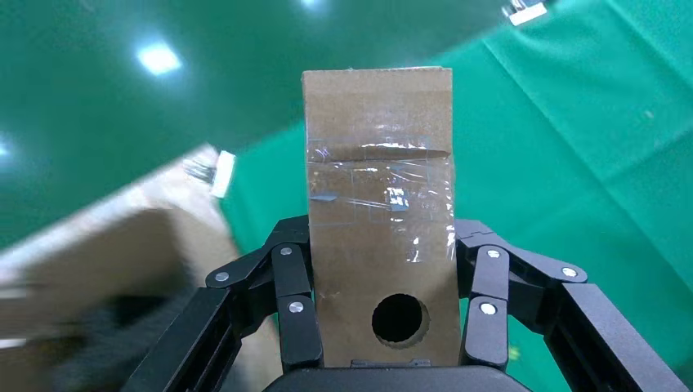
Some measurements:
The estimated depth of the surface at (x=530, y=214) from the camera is 53.3 centimeters.
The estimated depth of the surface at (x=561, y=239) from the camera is 52.7 centimeters.
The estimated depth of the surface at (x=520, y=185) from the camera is 54.3 centimeters.
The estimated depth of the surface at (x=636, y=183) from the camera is 55.5 centimeters.
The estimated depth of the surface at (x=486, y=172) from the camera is 54.5 centimeters.
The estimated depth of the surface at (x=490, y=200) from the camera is 53.6 centimeters.
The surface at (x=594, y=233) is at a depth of 53.1 centimeters.
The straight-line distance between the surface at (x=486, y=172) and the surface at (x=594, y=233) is 18.4 centimeters.
